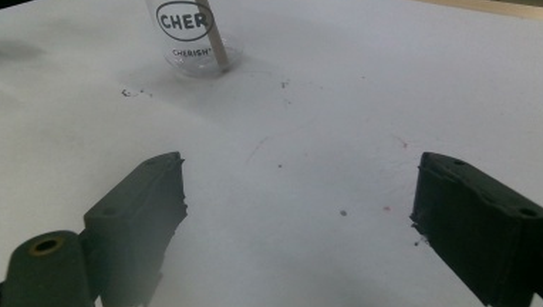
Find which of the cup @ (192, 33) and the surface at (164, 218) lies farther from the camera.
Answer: The cup @ (192, 33)
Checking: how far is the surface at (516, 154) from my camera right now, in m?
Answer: Roughly 0.179 m
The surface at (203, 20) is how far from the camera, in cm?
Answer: Roughly 22.2 cm
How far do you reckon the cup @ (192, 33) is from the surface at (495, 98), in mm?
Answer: Roughly 224 mm
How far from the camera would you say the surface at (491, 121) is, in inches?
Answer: Roughly 7.9 in
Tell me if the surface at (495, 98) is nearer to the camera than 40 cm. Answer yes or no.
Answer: Yes
